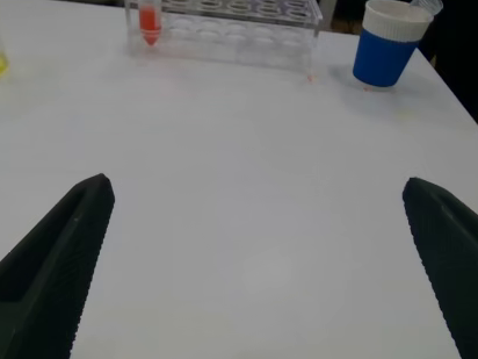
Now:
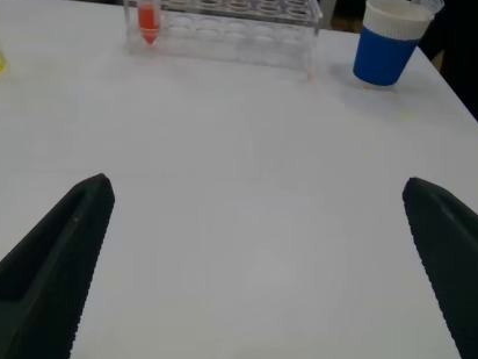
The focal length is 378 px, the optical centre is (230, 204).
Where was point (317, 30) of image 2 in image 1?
[317, 32]
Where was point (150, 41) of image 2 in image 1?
[151, 42]
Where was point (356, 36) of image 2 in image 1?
[356, 38]
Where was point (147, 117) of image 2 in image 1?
[148, 118]
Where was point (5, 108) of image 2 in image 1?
[7, 109]
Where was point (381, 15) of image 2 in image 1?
[380, 17]
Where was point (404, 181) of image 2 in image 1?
[404, 181]
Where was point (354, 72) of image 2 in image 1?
[354, 74]
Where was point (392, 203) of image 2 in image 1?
[392, 204]
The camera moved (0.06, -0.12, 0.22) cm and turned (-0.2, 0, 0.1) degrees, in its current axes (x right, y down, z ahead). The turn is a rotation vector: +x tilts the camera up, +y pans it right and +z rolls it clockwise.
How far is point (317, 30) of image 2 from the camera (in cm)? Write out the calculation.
Same point in image 1: (317, 32)
Lens distortion: small
Corrected for the turn = (317, 32) rotated by (0.2, 0, -0.1) degrees = (317, 30)
Parallax in x = 317 - 317 = 0 px, too small to triangulate
Estimated depth ~ 46.9 cm
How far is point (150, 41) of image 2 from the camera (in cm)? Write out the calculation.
Same point in image 1: (151, 42)
Lens distortion: small
Corrected for the turn = (151, 42) rotated by (0.2, 0, -0.1) degrees = (151, 41)
Parallax in x = 151 - 150 = 1 px, too small to triangulate
Estimated depth ~ 48.6 cm
